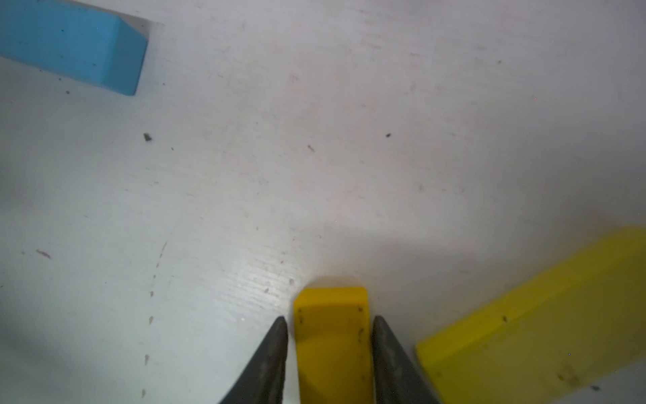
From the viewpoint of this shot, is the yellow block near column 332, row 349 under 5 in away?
yes
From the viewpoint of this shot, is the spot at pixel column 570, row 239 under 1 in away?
no
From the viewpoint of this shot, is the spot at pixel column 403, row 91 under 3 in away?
no
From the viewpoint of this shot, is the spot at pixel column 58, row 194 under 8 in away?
yes
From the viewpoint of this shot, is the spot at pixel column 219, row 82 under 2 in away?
no
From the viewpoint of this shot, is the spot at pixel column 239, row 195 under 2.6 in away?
no
